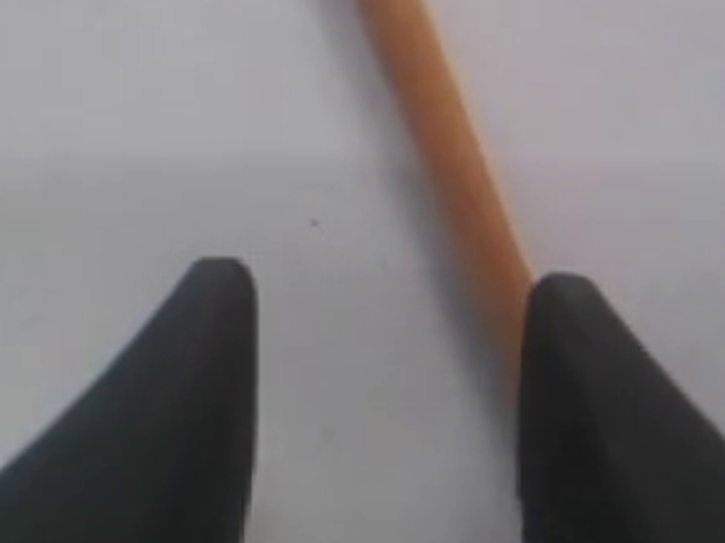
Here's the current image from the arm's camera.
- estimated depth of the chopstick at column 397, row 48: 137 millimeters
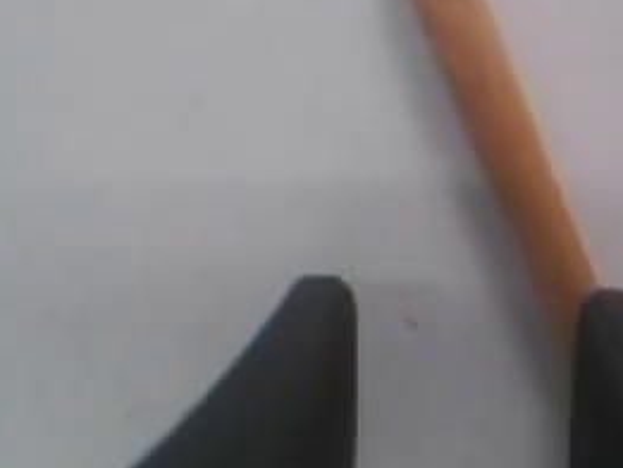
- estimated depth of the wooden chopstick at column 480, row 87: 125 millimeters
